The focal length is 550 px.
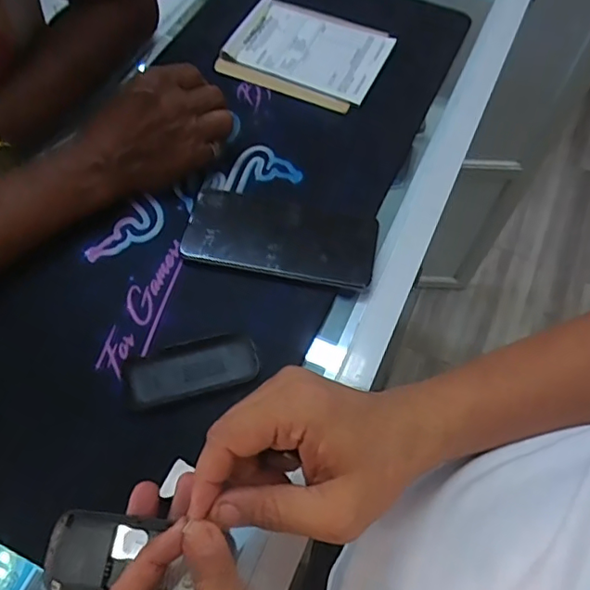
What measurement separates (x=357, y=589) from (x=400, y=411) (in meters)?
0.118

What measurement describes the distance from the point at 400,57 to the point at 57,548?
1.869 feet

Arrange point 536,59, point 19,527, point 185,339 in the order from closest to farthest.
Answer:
1. point 19,527
2. point 185,339
3. point 536,59

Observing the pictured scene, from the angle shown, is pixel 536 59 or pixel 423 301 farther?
pixel 423 301

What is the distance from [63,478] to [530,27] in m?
1.036

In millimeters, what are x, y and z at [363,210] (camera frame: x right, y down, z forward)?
(64, -79, 513)

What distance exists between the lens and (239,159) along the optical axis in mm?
543

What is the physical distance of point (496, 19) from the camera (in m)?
0.689

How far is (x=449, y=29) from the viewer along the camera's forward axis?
25.73 inches

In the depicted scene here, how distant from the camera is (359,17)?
2.123 feet

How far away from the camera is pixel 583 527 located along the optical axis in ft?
0.805

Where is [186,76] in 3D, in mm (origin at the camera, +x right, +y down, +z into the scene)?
(-98, -198, 497)

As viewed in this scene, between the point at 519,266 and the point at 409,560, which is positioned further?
the point at 519,266

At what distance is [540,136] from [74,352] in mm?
1118

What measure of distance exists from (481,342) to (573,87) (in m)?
0.778

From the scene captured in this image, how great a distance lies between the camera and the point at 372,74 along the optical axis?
0.597 metres

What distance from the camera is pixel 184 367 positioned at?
438 millimetres

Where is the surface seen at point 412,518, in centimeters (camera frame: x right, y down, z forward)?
(7.0, 13.4, 32.9)

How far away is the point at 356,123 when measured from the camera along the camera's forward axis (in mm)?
577

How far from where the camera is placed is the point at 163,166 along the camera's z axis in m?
0.503

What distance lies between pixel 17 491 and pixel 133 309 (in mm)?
159

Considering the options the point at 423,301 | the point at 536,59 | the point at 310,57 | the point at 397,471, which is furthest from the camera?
the point at 423,301

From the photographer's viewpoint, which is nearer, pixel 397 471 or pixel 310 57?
pixel 397 471
